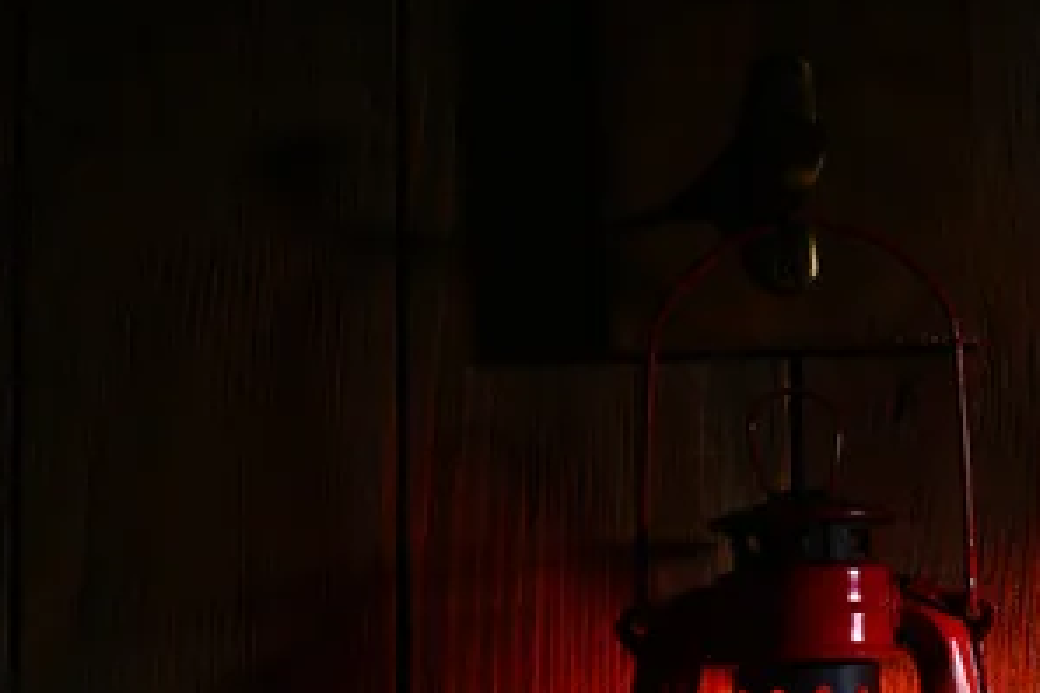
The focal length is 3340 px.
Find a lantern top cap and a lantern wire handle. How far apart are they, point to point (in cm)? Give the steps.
Lantern top cap: at (800, 512), depth ~ 118.0 cm
Lantern wire handle: at (656, 383), depth ~ 127.9 cm
Difference across the image ~ 7.0 cm
Depth difference = 127.9 - 118.0 = 9.9 cm
Distance = sqrt(difference across the image**2 + depth difference**2) = sqrt(7.0**2 + 9.9**2) = 12.1 cm
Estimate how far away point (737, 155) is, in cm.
127.4
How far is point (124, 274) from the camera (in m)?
1.293
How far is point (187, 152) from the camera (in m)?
1.295
